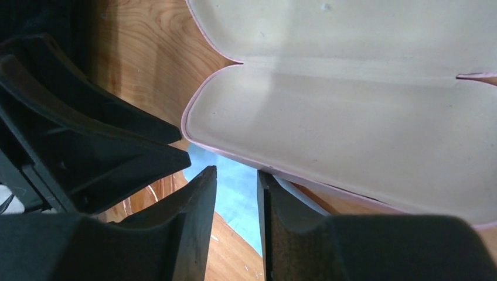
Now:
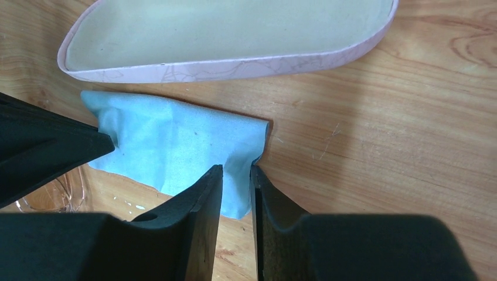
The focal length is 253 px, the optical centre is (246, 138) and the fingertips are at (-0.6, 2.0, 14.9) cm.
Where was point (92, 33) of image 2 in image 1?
[208, 97]
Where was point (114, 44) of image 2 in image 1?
[224, 110]
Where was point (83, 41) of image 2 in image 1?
[201, 106]
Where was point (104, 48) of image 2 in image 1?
[216, 112]
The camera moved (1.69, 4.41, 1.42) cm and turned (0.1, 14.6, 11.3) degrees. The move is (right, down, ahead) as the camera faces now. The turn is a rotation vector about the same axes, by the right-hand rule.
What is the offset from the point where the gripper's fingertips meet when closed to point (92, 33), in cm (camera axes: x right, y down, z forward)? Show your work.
In image 1: (208, 97)
Lens distortion: small
With the camera's turn undone = (208, 97) rotated by (-0.1, -14.6, -11.3) degrees = (130, 110)
Disparity in y = 110 - 33 = 77 px
Pixels from centre = 110 - 138 = -28 px
Depth = (focal length * move down - pixels from centre * move ahead) / disparity = (253 * 4.41 - (-28) * 1.42) / 77 = (1115.73 - (-39.76)) / 77 = 1155.49 / 77 = 15.0 cm
Right of the camera ≈ -9.2 cm
Down from the camera ≈ -6.4 cm
Offset = (right, down, depth) - fingertips = (-9.2, -6.4, 15.0) - (-0.6, 2.0, 14.9) = (-8.6, -8.4, 0.1) cm
Between the fingers? no
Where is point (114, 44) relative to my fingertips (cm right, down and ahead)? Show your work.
In image 1: (224, 110)
Lens distortion: small
With the camera's turn undone = (224, 110) rotated by (-0.1, -14.6, -11.3) degrees = (151, 121)
Disparity in y = 121 - 44 = 77 px
Pixels from centre = 121 - 138 = -17 px
Depth = (focal length * move down - pixels from centre * move ahead) / disparity = (253 * 4.41 - (-17) * 1.42) / 77 = (1115.73 - (-24.14)) / 77 = 1139.87 / 77 = 14.8 cm
Right of the camera = (x - centre x) * depth / focal length = (114 - 246) * 14.8 / 253 = -7.7 cm
Down from the camera = (y - centre y) * depth / focal length = (44 - 138) * 14.8 / 253 = -5.5 cm
Offset = (right, down, depth) - fingertips = (-7.7, -5.5, 14.8) - (-0.6, 2.0, 14.9) = (-7.1, -7.5, -0.1) cm
Between the fingers? no
